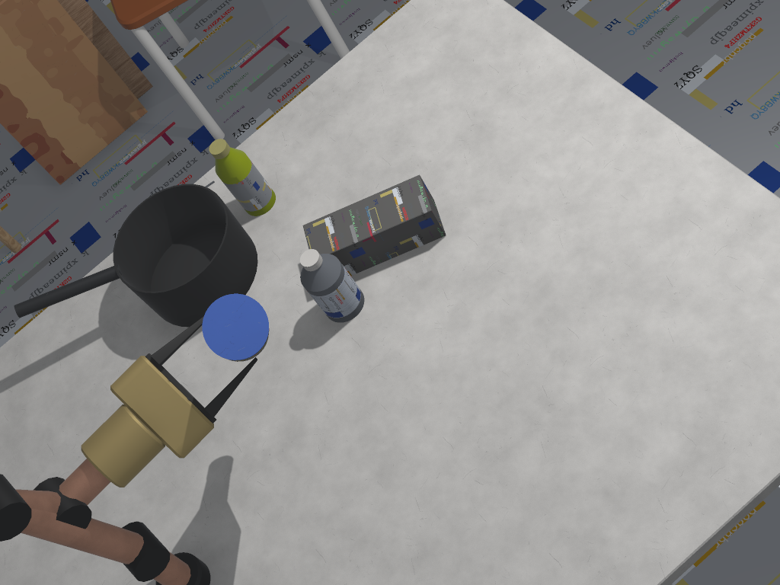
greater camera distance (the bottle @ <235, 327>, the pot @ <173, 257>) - the pot
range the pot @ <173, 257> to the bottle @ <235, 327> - 0.7 m
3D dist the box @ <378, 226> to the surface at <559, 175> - 0.3 m
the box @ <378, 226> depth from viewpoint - 1.9 m
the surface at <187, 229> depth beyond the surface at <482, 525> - 0.4 m
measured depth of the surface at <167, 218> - 2.1 m
